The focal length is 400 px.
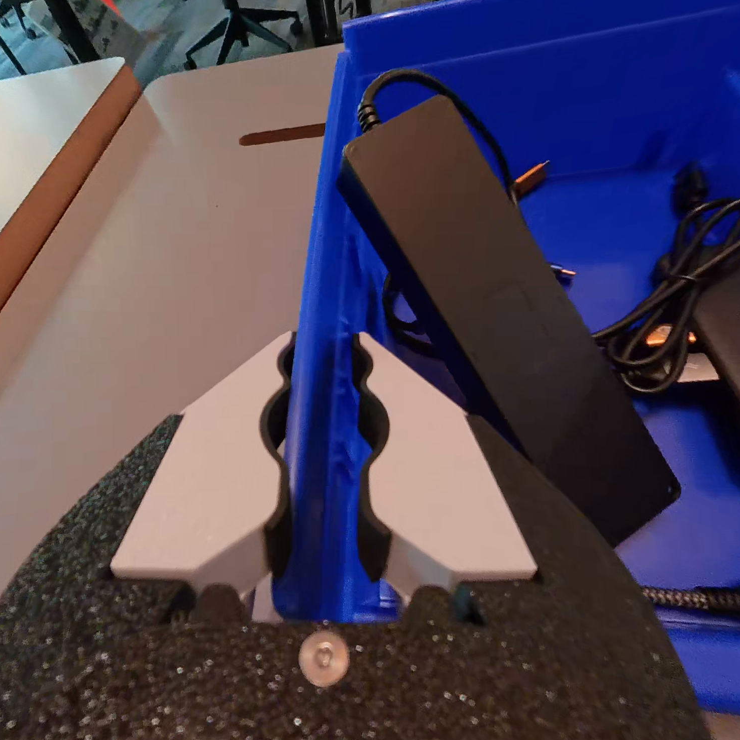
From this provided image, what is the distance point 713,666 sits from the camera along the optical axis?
110 millimetres

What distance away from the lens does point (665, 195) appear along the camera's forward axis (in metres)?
0.272

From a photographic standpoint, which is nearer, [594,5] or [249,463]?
[249,463]

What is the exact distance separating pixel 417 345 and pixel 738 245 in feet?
0.470

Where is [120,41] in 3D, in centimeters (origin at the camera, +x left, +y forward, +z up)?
(124.7, 190.8, 160.9)

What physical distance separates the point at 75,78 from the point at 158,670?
0.629 meters

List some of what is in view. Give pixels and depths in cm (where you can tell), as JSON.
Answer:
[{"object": "long black hub", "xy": [487, 305], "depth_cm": 15.1}, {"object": "coiled black cable", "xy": [680, 295]}, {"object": "braided cable", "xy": [701, 600]}, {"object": "grey table", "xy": [158, 315], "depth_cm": 26.7}, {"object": "blue bin", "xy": [576, 55], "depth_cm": 24.0}]

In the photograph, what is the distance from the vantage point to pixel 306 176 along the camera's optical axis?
0.333 m

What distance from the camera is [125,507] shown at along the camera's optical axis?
0.068 m

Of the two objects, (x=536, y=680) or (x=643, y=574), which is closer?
(x=536, y=680)

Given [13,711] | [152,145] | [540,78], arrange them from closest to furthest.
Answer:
1. [13,711]
2. [540,78]
3. [152,145]

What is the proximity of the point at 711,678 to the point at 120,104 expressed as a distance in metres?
0.613

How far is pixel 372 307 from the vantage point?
0.673 ft

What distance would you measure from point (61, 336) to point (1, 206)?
16.1cm

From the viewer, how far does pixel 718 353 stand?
0.613 ft

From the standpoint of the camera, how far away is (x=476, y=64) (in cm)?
24.1

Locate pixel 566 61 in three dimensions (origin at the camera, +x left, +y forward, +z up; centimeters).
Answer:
(-10.5, 24.2, 16.9)

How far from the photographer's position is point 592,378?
16.1cm
